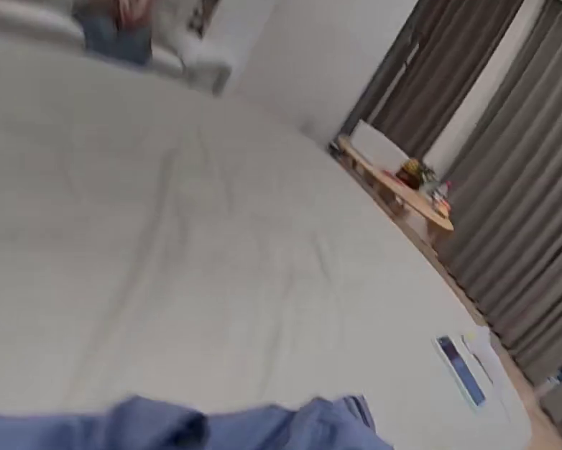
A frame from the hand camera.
I'd like the distance from the camera to the spot at pixel (x=190, y=45). I need it in m.
approximately 2.19 m

is the spot at pixel (x=500, y=250) more distant from the lens than the spot at pixel (x=427, y=98)
Answer yes or no.
no

Along the viewing direction, how far away is the spot at pixel (x=323, y=37) in m?
approximately 2.10 m

Depth to the spot at pixel (x=348, y=159), please. I need it in m.
approximately 2.10 m

How much is the distance from the spot at pixel (x=427, y=98) to the spot at pixel (x=323, y=37) in m?
approximately 1.80 m

Give me the range from the camera to the spot at pixel (x=448, y=3). I need it in m.
approximately 3.39 m

Distance from the spot at pixel (x=190, y=45) to the spot at pixel (x=438, y=49) in m?
approximately 2.41 m

For this image, determine the depth of the spot at pixel (x=438, y=49). I need it in m.
approximately 3.46 m

